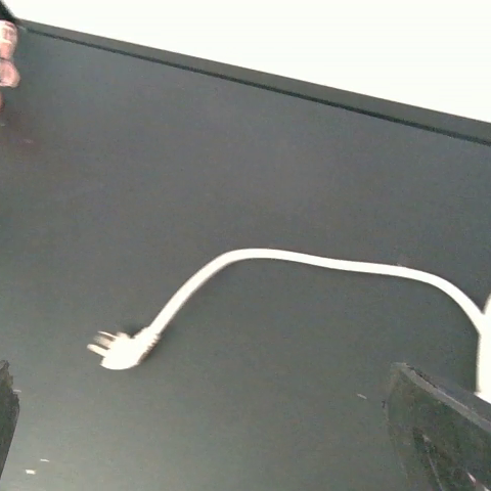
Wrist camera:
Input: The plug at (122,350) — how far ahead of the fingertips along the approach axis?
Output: roughly 227 mm
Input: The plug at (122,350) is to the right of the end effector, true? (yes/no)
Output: no
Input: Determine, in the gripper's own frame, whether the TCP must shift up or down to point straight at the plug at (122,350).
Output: down
